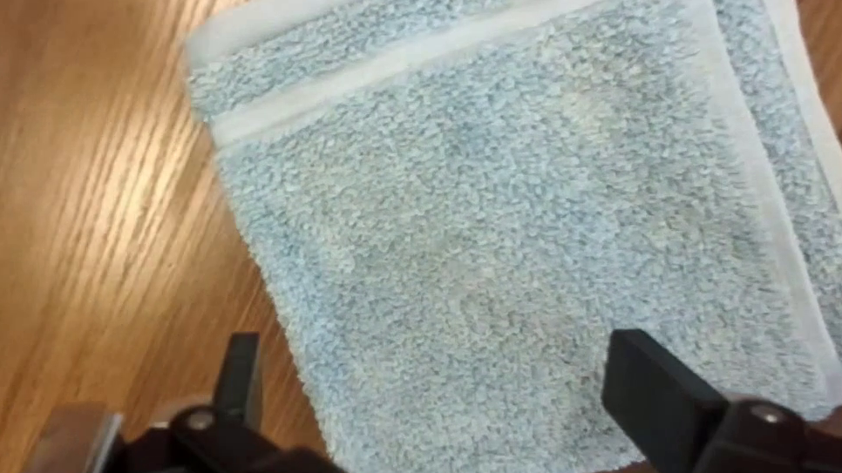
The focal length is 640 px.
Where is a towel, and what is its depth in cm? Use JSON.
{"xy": [533, 170], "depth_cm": 20.6}
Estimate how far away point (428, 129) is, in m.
0.206
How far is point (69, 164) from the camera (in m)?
0.235
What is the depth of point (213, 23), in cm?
21.0
